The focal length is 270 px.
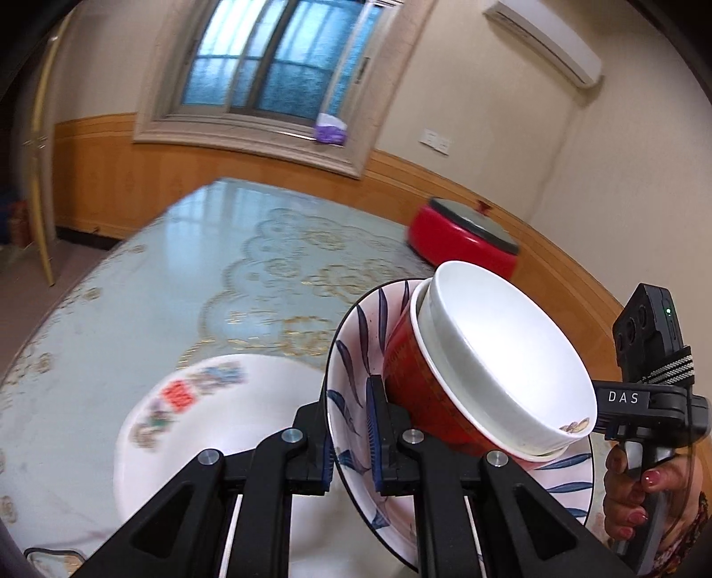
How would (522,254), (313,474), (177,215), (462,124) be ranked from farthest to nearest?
(522,254)
(462,124)
(177,215)
(313,474)

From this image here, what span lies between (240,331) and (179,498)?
25.5 centimetres

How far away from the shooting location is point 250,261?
1.301 feet

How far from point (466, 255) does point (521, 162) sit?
1.19 m

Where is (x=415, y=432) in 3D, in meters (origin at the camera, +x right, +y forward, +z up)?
(0.019, 0.077, -0.038)

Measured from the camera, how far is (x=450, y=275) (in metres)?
0.13

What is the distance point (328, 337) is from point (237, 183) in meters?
0.60

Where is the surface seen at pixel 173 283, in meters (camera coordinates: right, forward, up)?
(-0.238, 0.303, 0.035)

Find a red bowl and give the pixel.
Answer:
(409, 356)

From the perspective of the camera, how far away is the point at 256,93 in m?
1.01

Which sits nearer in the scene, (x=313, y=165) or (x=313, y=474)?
(x=313, y=474)

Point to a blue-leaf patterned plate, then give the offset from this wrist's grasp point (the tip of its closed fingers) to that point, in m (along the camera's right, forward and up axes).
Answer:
(351,342), offset (-0.001, -0.007, 0.020)

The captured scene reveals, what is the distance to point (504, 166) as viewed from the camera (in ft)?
3.94

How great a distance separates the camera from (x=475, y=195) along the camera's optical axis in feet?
4.26

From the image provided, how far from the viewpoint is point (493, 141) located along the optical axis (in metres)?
1.11

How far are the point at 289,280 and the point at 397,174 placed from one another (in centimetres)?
110.1

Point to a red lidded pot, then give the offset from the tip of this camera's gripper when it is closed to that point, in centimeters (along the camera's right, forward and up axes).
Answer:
(462, 240), offset (24.2, 42.5, 19.0)

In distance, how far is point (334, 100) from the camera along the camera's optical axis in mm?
1074

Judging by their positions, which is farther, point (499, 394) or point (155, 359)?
point (155, 359)

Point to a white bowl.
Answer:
(502, 356)

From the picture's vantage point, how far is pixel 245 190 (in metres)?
0.64
